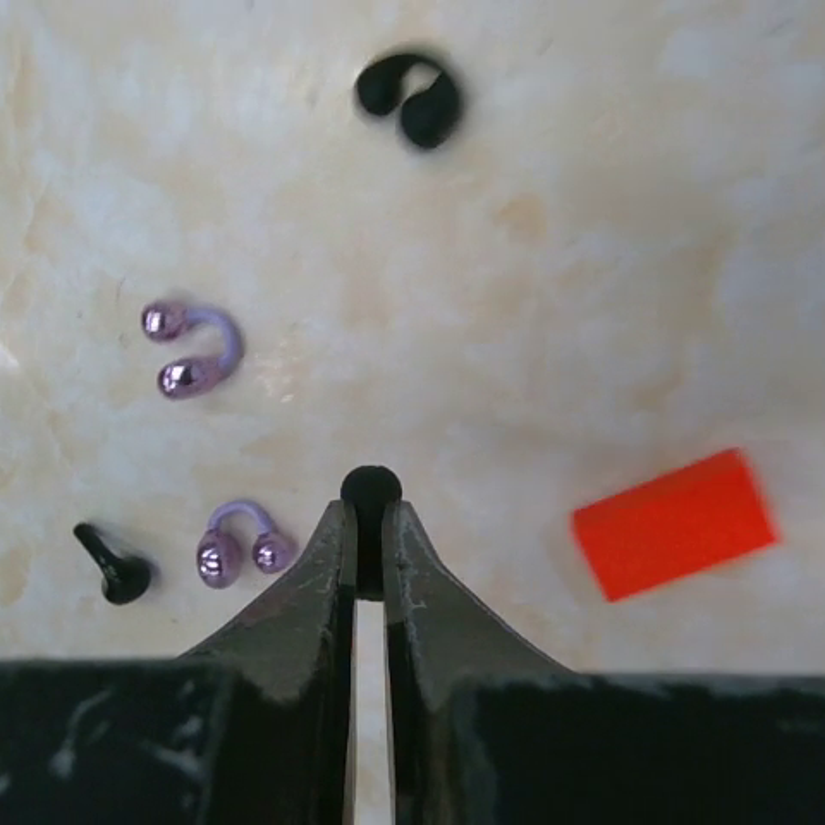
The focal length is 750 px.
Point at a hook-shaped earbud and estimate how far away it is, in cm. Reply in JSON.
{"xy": [189, 377], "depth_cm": 21.4}
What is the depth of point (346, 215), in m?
0.204
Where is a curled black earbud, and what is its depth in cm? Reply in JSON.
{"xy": [433, 107], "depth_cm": 18.2}
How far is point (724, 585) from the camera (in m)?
0.218
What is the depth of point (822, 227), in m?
0.184
